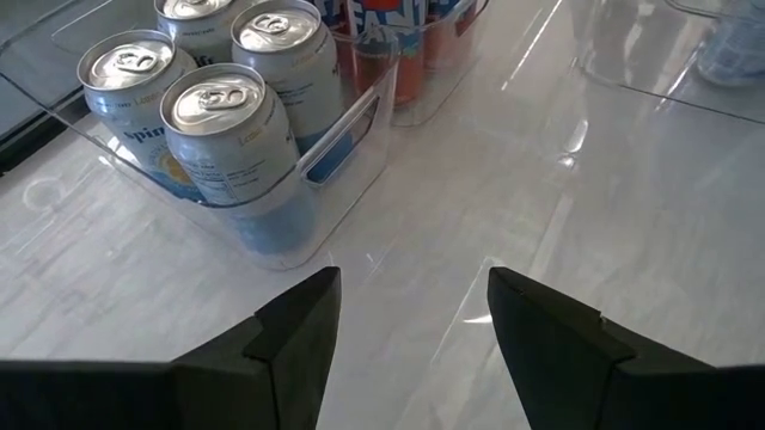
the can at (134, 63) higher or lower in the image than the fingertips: Higher.
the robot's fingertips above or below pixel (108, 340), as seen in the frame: Above.
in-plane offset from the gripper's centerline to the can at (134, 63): Left: 16 cm; up: 6 cm.
